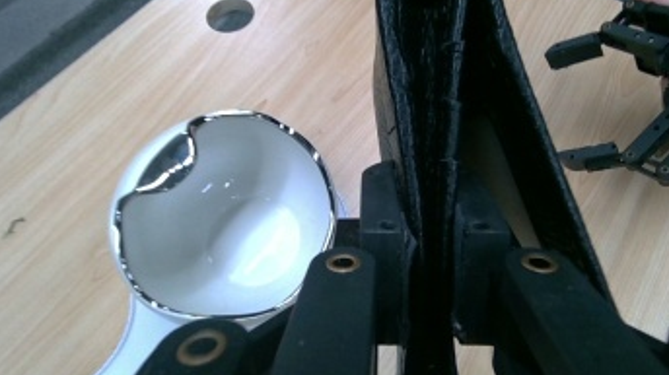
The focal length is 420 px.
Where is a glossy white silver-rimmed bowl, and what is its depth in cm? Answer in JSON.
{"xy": [222, 214], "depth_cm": 32.0}
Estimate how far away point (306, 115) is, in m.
0.385
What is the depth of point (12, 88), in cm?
115.7
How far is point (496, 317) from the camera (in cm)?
7.6
